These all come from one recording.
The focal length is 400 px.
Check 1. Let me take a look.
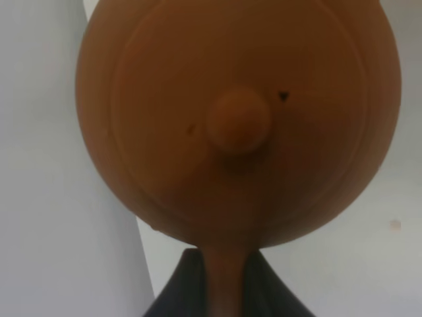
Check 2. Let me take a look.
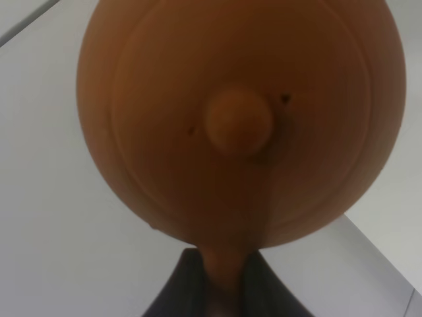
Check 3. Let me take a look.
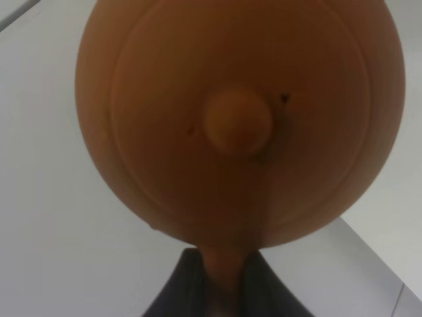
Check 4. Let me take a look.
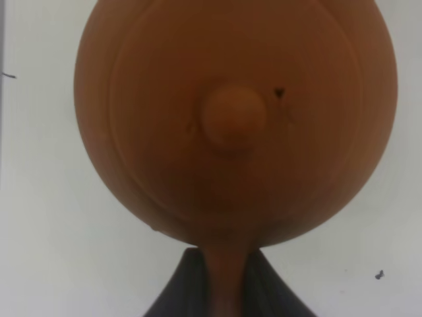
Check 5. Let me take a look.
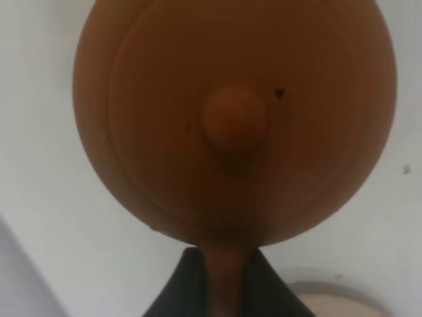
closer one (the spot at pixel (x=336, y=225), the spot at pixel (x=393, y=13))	the spot at pixel (x=393, y=13)
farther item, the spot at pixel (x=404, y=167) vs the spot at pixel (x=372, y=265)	the spot at pixel (x=372, y=265)
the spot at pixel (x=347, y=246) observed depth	27.0 centimetres
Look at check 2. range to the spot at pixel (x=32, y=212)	30.4 centimetres
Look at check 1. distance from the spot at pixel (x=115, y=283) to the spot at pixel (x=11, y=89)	15.2 centimetres
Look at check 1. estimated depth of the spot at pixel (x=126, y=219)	28.7 centimetres
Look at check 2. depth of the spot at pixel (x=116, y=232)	31.5 centimetres
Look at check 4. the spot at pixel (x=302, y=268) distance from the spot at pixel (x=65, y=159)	17.2 centimetres
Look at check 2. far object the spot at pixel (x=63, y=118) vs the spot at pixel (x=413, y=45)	the spot at pixel (x=63, y=118)
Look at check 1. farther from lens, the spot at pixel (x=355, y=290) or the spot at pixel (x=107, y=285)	the spot at pixel (x=107, y=285)
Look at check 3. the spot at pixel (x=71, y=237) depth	31.1 centimetres
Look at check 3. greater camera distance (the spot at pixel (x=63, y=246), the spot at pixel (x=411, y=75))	the spot at pixel (x=63, y=246)
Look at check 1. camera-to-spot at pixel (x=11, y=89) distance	24.3 centimetres
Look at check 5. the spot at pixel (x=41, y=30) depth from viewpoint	27.3 centimetres
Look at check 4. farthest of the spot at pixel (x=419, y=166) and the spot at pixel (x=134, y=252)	the spot at pixel (x=134, y=252)
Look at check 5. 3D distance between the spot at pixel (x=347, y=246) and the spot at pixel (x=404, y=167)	7.6 centimetres
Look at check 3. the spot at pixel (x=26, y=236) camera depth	30.5 centimetres
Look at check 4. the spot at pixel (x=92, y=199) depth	27.8 centimetres
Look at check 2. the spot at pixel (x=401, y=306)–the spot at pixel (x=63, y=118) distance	29.7 centimetres
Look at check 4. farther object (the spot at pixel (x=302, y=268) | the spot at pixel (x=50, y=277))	the spot at pixel (x=50, y=277)
